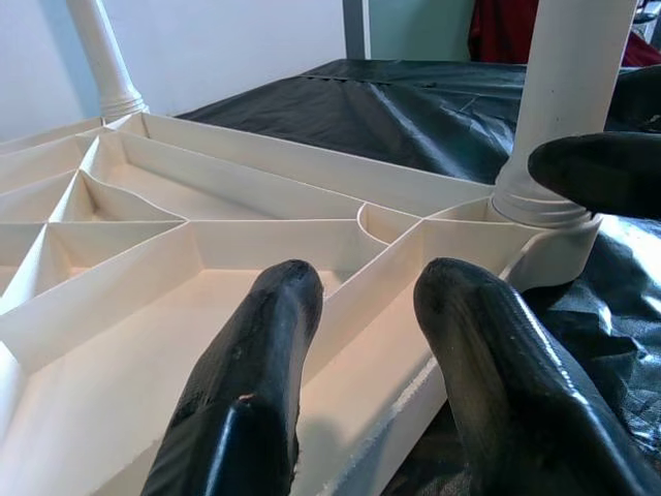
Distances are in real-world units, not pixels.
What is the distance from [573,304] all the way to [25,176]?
44.3 centimetres

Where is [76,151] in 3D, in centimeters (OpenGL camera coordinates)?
(-25.3, 9.6, -40.8)

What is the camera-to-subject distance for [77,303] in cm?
19.5

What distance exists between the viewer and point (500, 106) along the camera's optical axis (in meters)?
0.518

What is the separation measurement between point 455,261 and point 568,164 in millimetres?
130

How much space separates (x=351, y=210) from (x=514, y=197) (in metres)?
0.088

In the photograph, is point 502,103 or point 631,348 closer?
point 631,348

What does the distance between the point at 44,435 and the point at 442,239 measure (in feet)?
0.629

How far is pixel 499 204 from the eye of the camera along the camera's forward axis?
0.224 m

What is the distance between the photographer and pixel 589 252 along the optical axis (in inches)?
8.94

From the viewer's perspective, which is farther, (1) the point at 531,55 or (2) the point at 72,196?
(2) the point at 72,196

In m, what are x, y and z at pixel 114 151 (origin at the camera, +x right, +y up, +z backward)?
(-0.224, 0.099, -0.422)

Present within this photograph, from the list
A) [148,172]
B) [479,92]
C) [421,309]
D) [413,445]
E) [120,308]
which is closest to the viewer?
[421,309]

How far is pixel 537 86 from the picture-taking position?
0.201 metres

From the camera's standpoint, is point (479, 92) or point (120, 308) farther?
point (479, 92)

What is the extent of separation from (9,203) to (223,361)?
1.022 feet

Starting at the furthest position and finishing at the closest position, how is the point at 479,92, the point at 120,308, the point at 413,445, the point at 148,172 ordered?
1. the point at 479,92
2. the point at 148,172
3. the point at 120,308
4. the point at 413,445

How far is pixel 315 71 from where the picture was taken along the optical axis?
83.1cm

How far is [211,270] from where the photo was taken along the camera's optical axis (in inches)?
9.70

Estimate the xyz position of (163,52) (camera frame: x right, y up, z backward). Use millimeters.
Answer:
(-232, 267, -561)

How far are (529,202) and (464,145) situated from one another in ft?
0.761

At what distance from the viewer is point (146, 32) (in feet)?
1.745

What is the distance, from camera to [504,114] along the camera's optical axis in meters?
0.494
